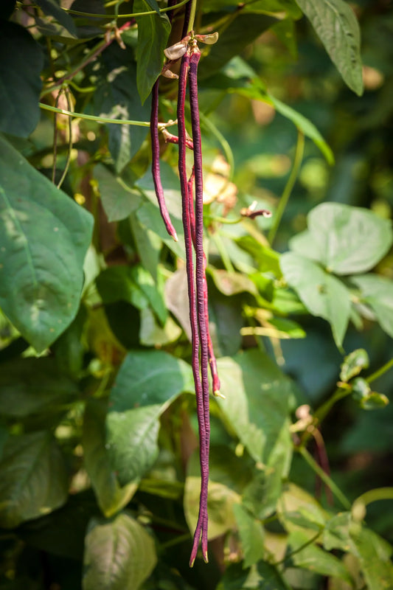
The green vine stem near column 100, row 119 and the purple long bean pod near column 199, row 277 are 19 cm apart.
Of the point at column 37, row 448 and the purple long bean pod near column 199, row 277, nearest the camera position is the purple long bean pod near column 199, row 277.
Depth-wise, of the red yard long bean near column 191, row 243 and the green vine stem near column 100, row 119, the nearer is the red yard long bean.
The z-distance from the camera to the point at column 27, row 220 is 59 cm.
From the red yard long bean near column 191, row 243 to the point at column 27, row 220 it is 13 cm.
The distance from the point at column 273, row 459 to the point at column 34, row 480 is 27 cm.
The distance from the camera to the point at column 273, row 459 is 83 cm.
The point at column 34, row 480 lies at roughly 85 cm from the camera.
